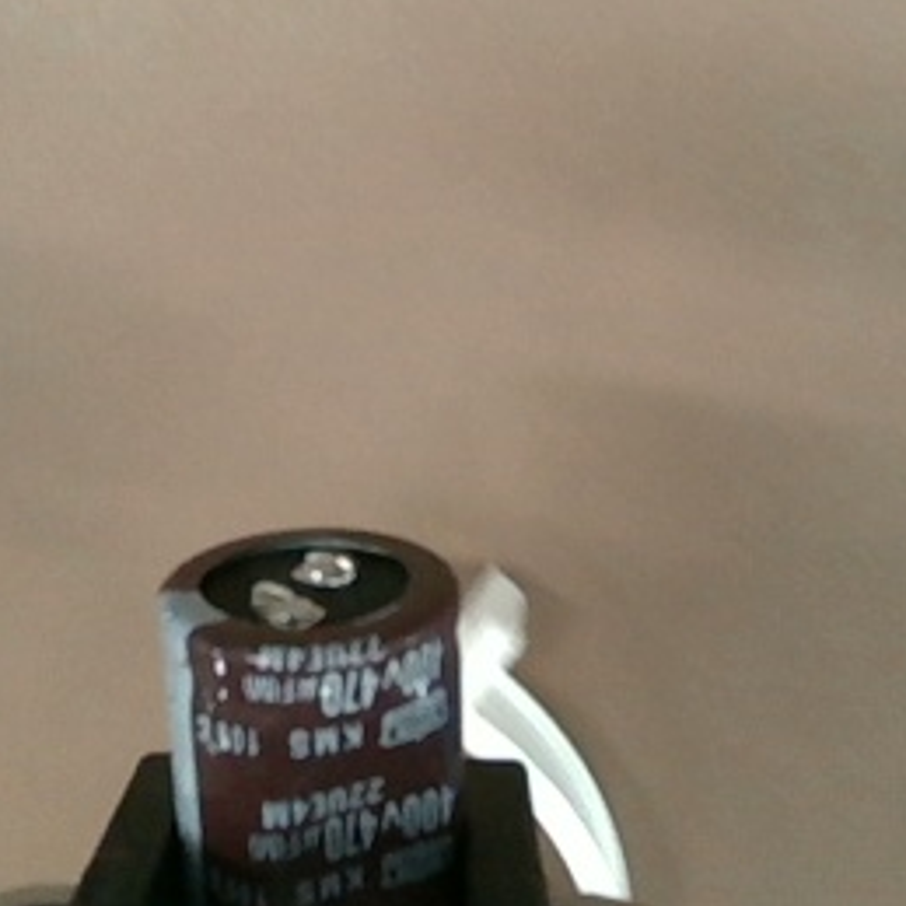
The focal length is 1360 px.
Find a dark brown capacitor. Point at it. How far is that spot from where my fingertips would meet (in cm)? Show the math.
Where the fingertips would meet: at (328, 880), depth ~ 16.4 cm
Dark brown capacitor: at (313, 641), depth ~ 12.5 cm
Ahead = object depth - fingertip depth = 12.5 - 16.4 = -3.9 cm
Right of the fingertips ~ 0.1 cm
Down from the fingertips ~ -3.7 cm
Straight-line distance = sqrt(ahead**2 + right**2 + down**2) = sqrt((-3.9)**2 + 0.1**2 + (-3.7)**2) = 5.4 cm
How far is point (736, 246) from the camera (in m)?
0.259
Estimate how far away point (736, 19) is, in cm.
24.7
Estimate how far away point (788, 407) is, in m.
0.266
